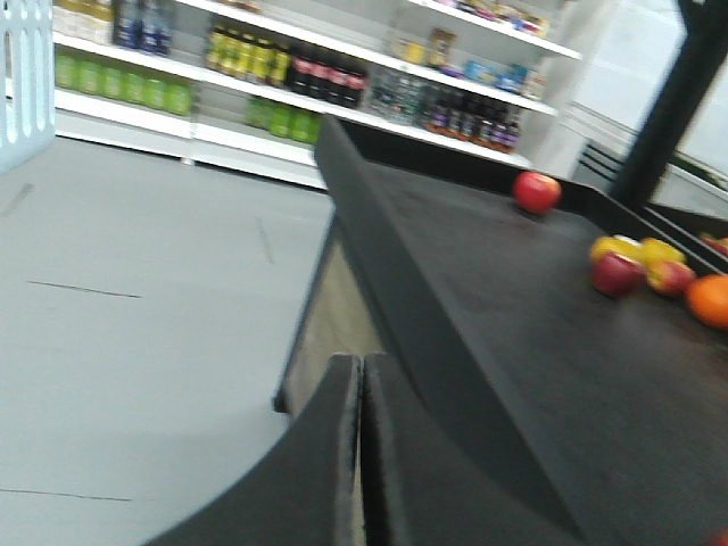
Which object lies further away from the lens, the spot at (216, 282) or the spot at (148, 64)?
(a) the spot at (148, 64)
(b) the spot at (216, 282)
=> a
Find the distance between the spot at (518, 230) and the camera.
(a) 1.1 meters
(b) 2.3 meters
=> a
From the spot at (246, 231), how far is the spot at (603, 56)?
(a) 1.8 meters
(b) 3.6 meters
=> a
